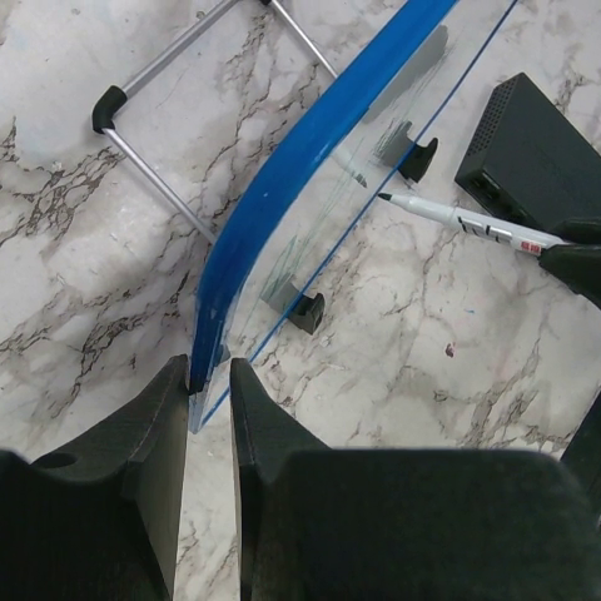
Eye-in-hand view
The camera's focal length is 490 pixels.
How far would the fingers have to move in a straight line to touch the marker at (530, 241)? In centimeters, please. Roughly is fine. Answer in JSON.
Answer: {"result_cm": 16}
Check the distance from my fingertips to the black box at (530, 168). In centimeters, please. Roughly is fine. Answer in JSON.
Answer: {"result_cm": 33}
